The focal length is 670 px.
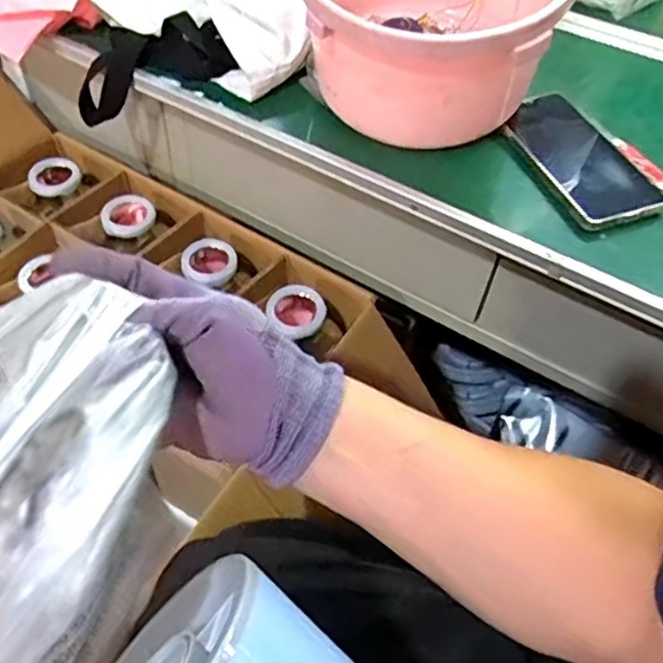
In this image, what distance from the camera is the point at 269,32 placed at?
616mm

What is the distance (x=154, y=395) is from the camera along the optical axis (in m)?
0.297

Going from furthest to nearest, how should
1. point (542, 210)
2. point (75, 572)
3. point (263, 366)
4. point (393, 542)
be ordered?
point (542, 210), point (393, 542), point (263, 366), point (75, 572)

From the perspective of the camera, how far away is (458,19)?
66.5 cm

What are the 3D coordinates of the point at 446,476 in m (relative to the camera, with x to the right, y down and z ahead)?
(0.057, 0.072, 0.341)

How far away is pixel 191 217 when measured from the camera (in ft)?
2.455

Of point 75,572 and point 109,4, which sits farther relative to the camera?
point 109,4

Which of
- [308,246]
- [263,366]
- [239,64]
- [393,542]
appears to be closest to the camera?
[263,366]

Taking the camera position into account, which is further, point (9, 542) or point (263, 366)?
point (263, 366)

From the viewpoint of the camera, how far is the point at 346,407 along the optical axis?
0.342 m

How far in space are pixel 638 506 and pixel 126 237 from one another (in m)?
0.559

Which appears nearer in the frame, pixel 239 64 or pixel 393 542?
pixel 393 542

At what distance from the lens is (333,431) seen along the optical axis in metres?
0.336

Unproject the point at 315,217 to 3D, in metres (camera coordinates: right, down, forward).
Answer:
(-0.018, -0.118, 0.682)

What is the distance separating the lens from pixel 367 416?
1.130 feet

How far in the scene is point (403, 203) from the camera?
1.826 ft

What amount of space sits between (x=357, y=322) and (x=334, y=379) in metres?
0.322

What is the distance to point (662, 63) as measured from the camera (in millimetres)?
717

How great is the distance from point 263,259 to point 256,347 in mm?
414

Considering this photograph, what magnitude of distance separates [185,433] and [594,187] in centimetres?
40.2

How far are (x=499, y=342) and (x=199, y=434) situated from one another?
0.407 m

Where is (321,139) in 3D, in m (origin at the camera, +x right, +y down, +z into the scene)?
(-0.010, -0.180, 0.617)

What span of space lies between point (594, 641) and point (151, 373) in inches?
9.90
